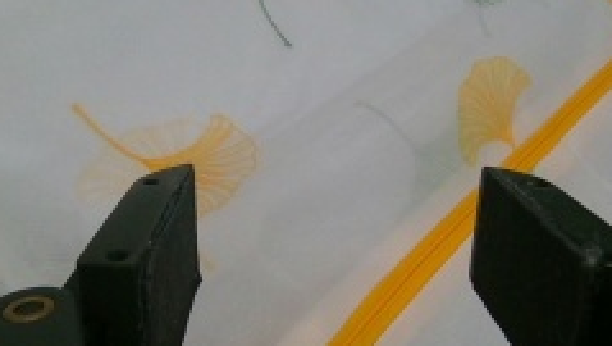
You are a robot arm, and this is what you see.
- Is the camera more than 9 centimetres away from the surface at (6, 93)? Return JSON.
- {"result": true}
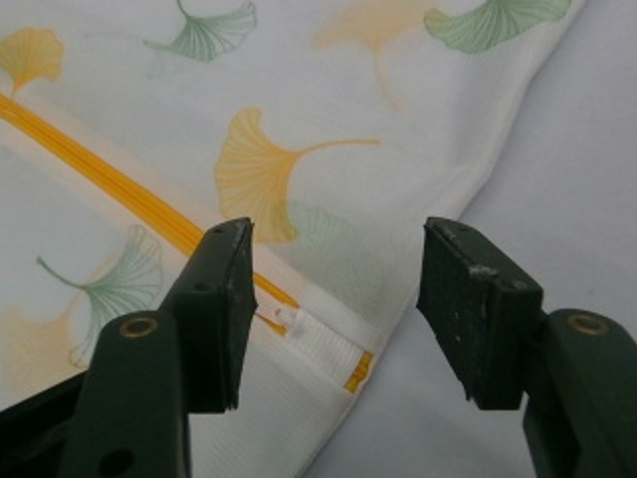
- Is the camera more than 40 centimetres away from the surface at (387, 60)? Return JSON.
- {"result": false}
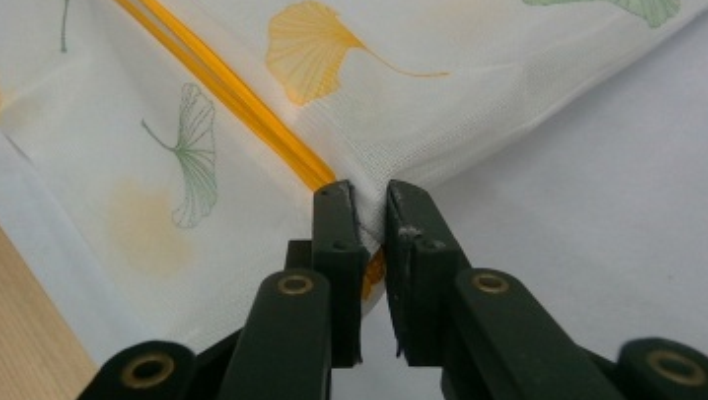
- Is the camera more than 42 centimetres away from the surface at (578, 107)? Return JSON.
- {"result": false}
